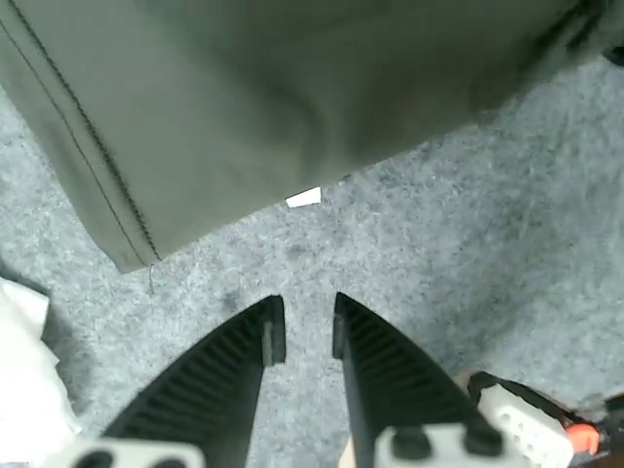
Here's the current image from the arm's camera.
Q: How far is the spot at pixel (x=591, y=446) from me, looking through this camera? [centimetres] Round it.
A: 24cm.
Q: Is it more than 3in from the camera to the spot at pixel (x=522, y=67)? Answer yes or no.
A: Yes.
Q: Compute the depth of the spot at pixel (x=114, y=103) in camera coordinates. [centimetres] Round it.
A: 17cm.
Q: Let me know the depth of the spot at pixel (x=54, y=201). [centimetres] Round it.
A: 18cm.
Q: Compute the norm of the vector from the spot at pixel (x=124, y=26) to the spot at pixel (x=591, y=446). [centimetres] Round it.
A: 30cm.
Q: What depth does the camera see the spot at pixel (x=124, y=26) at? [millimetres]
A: 157mm.
